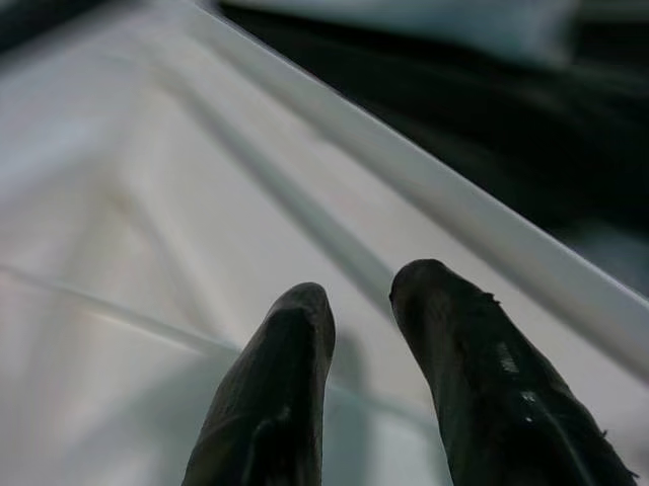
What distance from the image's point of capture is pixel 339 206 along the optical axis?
18.0 cm

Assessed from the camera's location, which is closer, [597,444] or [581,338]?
[597,444]

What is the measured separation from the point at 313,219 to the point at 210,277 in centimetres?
5.4

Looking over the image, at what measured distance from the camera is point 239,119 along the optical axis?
0.23 metres

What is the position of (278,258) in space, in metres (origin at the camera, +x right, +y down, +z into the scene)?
(-0.022, 0.005, 0.178)

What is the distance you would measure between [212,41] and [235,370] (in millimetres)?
275

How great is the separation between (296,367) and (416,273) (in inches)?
1.57

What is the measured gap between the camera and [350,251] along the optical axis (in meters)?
0.17

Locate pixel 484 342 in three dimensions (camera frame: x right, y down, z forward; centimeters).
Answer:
(2.5, 1.5, 6.5)

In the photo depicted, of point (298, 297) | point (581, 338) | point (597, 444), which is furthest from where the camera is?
point (581, 338)

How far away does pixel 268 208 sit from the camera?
0.631ft

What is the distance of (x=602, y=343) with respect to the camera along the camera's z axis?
12.2 centimetres

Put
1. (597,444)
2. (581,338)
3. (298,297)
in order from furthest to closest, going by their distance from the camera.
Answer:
(581,338) > (298,297) > (597,444)

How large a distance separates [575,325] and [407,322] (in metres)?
0.07

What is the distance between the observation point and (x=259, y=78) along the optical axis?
245mm

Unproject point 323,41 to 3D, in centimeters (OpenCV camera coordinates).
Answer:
(-0.3, -14.0, 27.8)

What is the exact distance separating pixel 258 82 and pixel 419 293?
19.9 cm

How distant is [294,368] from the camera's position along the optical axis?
0.06 m

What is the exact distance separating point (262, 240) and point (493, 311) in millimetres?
129

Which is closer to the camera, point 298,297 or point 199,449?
point 199,449

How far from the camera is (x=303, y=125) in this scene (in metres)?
0.21

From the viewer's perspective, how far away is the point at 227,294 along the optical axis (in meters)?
0.18
